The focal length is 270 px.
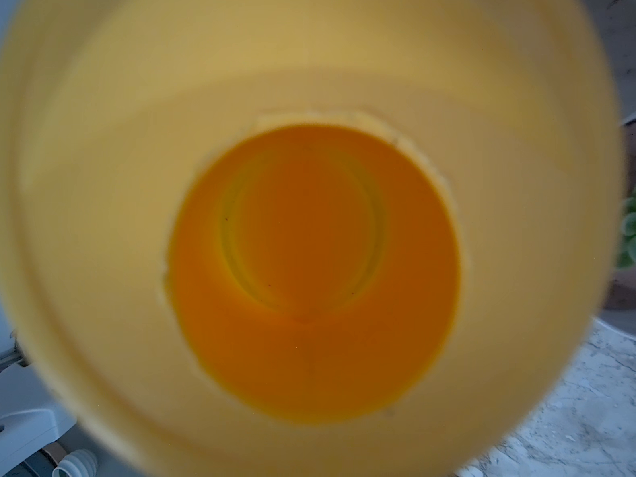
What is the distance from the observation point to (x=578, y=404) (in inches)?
11.39

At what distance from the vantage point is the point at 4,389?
203 mm

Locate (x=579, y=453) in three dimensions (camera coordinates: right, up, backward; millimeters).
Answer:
(269, -208, -296)

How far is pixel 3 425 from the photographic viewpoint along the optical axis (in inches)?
7.60

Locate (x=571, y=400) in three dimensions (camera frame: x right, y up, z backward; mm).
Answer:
(256, -153, -290)

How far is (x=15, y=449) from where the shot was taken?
206mm

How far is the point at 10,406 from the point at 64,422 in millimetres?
47

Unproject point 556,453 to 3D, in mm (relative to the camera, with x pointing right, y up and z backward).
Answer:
(250, -212, -301)

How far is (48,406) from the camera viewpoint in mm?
207

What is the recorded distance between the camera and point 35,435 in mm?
213

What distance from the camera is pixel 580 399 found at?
0.945ft

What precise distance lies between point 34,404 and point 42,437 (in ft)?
0.14

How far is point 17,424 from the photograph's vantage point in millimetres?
197

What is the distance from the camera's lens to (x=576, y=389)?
0.29 m
